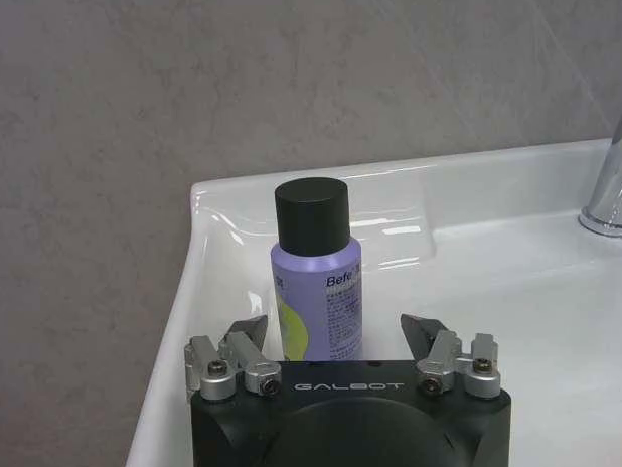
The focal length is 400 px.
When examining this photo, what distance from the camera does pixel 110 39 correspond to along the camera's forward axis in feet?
1.034

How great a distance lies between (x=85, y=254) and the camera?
39.0 cm

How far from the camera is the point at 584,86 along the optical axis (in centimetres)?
38.9

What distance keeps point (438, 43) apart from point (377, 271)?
8.27 inches

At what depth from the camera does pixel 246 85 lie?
0.344 m

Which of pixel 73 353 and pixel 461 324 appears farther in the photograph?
pixel 73 353

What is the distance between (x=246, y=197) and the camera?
1.184 feet

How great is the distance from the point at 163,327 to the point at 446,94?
38.2cm

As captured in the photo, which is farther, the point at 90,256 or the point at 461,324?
the point at 90,256

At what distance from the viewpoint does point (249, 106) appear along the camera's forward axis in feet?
1.153

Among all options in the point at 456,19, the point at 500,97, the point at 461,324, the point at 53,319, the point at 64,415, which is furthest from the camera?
the point at 64,415

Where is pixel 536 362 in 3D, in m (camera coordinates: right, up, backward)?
(0.191, -0.110, -0.330)

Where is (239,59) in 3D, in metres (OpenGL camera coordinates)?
(-0.061, 0.146, -0.334)

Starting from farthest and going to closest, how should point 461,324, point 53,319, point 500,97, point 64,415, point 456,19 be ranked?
point 64,415
point 53,319
point 500,97
point 456,19
point 461,324

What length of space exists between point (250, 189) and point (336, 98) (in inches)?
4.50

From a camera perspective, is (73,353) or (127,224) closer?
(127,224)

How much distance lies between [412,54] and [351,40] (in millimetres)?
57

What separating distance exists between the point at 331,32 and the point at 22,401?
0.521 m

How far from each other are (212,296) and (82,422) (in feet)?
1.171

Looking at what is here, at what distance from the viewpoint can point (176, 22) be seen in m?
0.316

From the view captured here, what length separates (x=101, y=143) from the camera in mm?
348

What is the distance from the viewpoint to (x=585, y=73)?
38.4 centimetres

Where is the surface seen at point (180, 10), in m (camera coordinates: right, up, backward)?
(-0.103, 0.176, -0.313)
